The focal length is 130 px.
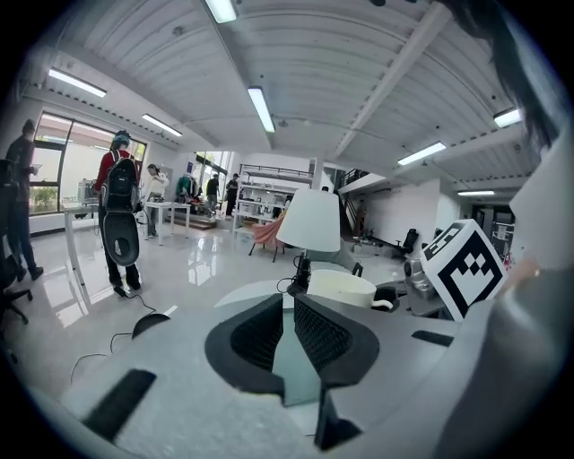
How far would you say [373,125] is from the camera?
77.74 inches

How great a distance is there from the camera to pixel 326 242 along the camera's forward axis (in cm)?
36.5

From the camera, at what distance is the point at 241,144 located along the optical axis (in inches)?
147.33

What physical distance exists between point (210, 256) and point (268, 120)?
2596 millimetres

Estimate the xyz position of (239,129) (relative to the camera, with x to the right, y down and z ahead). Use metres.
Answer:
(-1.248, -2.585, 2.953)

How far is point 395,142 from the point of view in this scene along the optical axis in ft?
7.312

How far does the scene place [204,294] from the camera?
1.209 m

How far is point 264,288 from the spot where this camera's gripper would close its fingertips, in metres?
0.393

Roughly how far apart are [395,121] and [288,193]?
9.493 ft

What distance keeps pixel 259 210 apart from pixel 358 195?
4800 mm

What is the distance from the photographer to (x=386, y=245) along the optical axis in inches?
167.82

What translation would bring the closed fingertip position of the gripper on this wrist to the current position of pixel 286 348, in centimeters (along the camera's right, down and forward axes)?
(-0.9, 20.4, 12.6)

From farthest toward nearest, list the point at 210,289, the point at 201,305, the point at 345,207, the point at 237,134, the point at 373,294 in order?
the point at 345,207, the point at 237,134, the point at 210,289, the point at 201,305, the point at 373,294

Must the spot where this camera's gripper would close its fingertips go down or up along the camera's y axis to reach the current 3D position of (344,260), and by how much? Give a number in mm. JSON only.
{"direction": "down", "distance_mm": 234}

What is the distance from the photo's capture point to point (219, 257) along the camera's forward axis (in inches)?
82.57

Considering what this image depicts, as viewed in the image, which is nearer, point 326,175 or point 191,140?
point 191,140

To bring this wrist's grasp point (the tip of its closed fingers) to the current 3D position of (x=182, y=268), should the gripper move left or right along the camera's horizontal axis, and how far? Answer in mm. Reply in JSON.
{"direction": "left", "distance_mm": 1428}

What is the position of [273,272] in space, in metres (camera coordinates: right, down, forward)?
(-0.209, 0.659, 1.960)

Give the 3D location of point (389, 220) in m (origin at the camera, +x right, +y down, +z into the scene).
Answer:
(4.187, -0.359, 4.773)

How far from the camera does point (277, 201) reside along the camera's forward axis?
11.728ft

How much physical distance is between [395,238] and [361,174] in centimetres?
289.6

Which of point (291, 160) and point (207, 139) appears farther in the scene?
point (291, 160)

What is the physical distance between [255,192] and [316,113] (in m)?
2.433

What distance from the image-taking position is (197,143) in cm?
363.2

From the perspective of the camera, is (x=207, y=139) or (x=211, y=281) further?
(x=207, y=139)

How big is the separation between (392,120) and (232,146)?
424.8 centimetres

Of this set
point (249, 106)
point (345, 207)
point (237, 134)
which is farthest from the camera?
point (345, 207)
